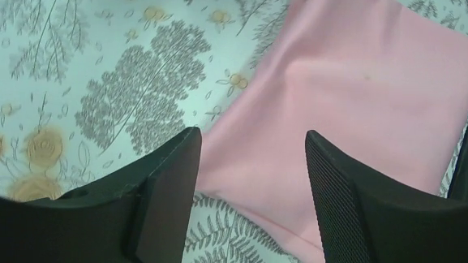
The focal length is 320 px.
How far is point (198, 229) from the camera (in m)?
0.26
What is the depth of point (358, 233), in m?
0.07
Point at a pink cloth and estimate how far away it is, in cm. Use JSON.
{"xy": [358, 70], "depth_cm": 26.8}
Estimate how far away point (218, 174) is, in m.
0.24
